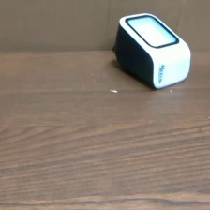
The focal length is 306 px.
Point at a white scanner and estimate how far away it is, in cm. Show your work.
Location: (154, 50)
Edges: (118, 24), (182, 81)
Span in pixels = √((182 − 118)² + (81 − 24)²) = 86 px
Real span ≈ 14.3 cm
Distance from the camera = focal length × real span / span in pixels = 306 × 14.3 / 86 = 50.9 cm
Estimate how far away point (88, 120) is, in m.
0.417
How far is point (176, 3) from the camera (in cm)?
59.6
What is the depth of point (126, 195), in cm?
30.7
